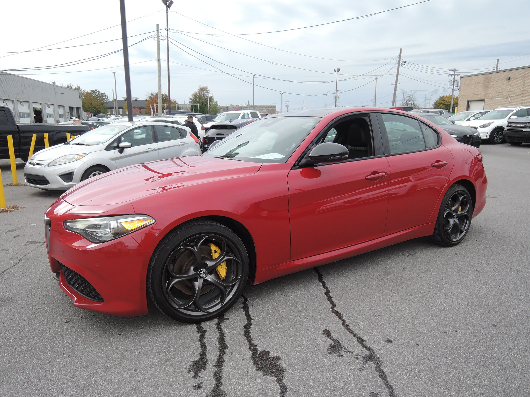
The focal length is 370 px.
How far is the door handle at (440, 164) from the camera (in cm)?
348.6
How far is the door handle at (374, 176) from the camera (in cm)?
296.7
